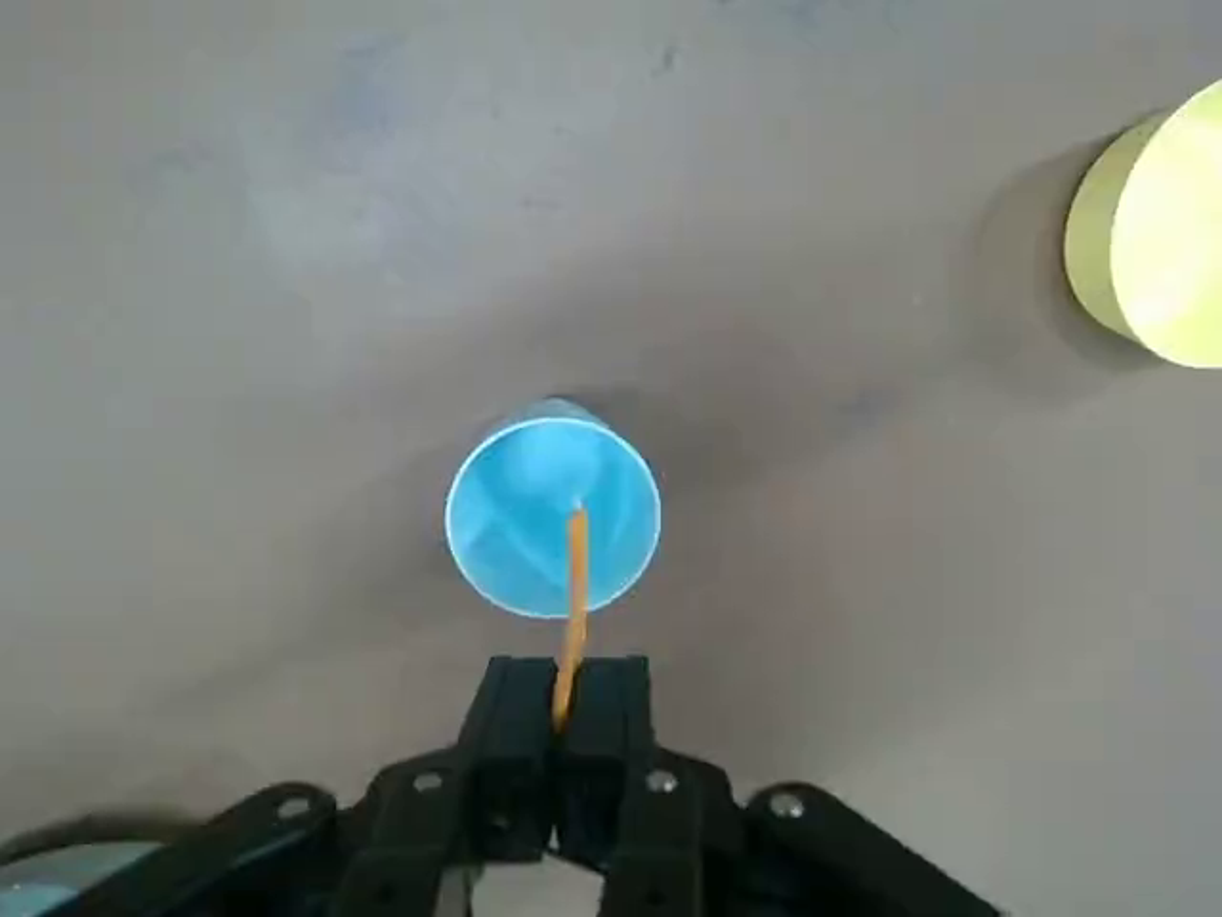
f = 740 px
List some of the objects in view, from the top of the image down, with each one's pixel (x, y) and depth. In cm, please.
yellow cup: [1142, 241], 34.2 cm
blue cup: [508, 507], 32.6 cm

